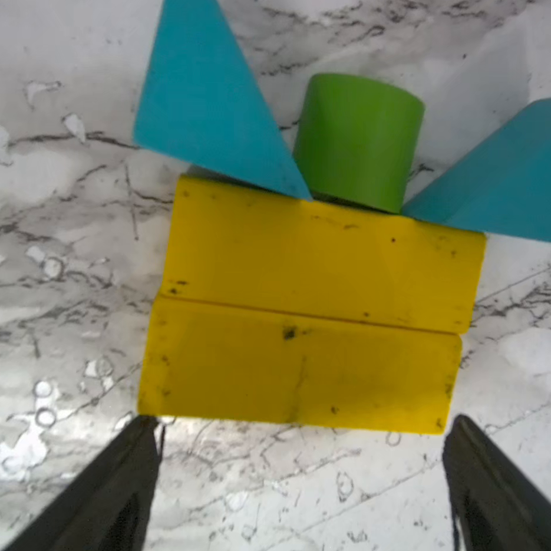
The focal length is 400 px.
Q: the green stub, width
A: 1.3 inches
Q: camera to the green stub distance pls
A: 4.2 inches
